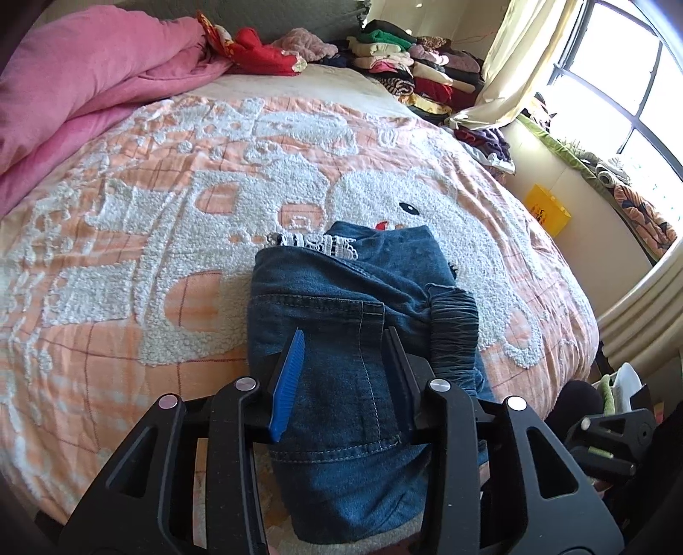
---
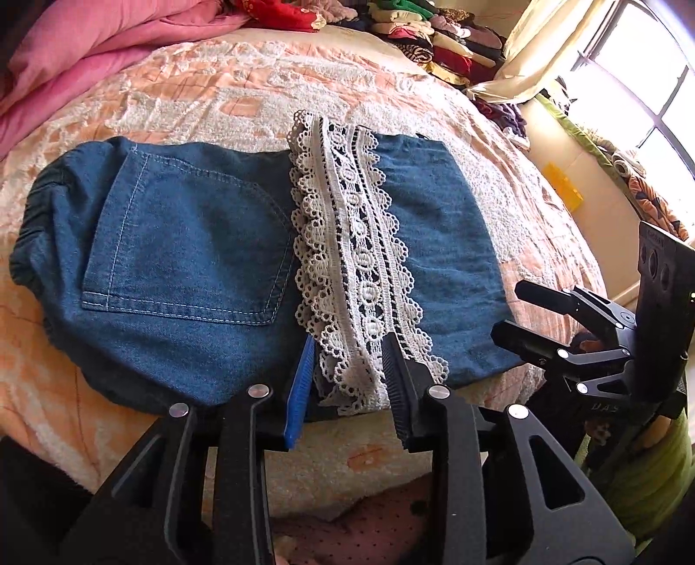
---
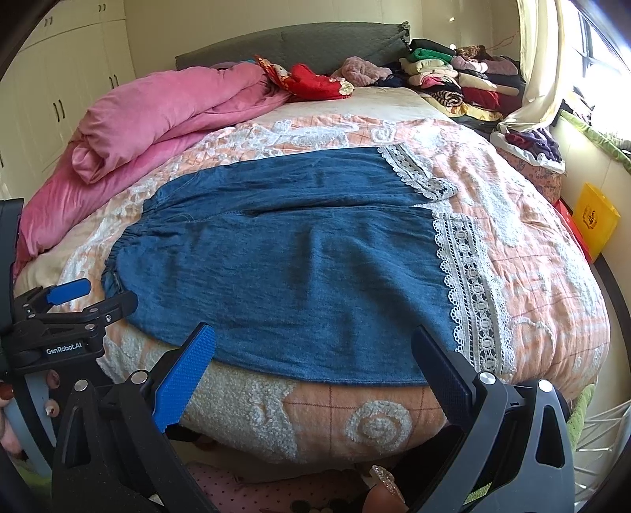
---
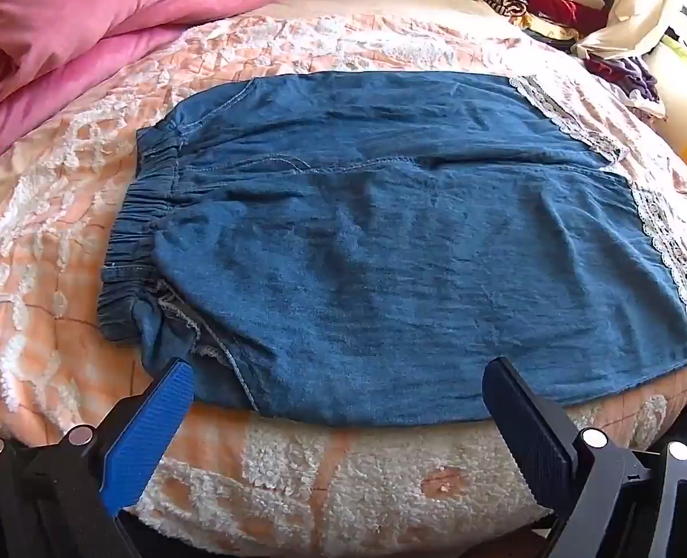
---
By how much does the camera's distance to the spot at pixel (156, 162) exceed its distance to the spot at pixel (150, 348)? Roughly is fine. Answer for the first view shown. Behind the spot at pixel (150, 348), at a greater camera distance, sits the spot at pixel (156, 162), by 0.11 m.
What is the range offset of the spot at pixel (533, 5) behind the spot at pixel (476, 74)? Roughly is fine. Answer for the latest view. Depth-wise, the spot at pixel (533, 5) exceeds the spot at pixel (476, 74) by 0.76 m.
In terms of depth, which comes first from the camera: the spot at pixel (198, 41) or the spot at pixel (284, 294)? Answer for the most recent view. Comparing the spot at pixel (198, 41) and the spot at pixel (284, 294), the smaller distance from the camera belongs to the spot at pixel (284, 294).
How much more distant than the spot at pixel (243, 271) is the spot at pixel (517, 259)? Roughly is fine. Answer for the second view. Depth-wise, the spot at pixel (517, 259) exceeds the spot at pixel (243, 271) by 0.11 m.
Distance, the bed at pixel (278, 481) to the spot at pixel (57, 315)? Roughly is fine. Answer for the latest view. Straight-line distance, the bed at pixel (278, 481) to the spot at pixel (57, 315): 0.18 m.
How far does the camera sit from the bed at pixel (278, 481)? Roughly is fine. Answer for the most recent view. The depth of the bed at pixel (278, 481) is 0.16 m.
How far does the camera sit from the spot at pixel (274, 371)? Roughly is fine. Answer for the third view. From where the picture was taken, the spot at pixel (274, 371) is about 0.19 m away.
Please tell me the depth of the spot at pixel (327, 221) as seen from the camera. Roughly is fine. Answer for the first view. The z-distance from the camera to the spot at pixel (327, 221) is 0.28 m.
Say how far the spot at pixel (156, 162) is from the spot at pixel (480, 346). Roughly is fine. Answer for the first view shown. As the crow flies, the spot at pixel (156, 162) to the spot at pixel (480, 346) is 0.43 m.
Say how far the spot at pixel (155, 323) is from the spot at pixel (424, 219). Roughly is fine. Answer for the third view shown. The 3D distance between the spot at pixel (155, 323) and the spot at pixel (424, 219) comes to 0.34 m.
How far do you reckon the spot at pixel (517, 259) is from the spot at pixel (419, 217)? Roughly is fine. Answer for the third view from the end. The spot at pixel (517, 259) and the spot at pixel (419, 217) are 0.14 m apart.
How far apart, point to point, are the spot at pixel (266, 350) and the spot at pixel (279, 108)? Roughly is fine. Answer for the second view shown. Measured in 3D, the distance from the spot at pixel (266, 350) to the spot at pixel (279, 108) is 0.26 m.
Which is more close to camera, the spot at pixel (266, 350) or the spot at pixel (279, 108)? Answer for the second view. Between the spot at pixel (266, 350) and the spot at pixel (279, 108), the one more in the foreground is the spot at pixel (266, 350).
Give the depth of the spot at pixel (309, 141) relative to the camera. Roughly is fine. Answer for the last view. The z-distance from the camera to the spot at pixel (309, 141) is 0.27 m.
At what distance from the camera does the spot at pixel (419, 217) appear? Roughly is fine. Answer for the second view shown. From the lens, the spot at pixel (419, 217) is about 0.19 m away.
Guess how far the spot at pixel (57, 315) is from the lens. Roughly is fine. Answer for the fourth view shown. Seen from the camera, the spot at pixel (57, 315) lies at a depth of 0.18 m.
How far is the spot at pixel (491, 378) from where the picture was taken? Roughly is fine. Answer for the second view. The depth at the spot at pixel (491, 378) is 0.18 m.
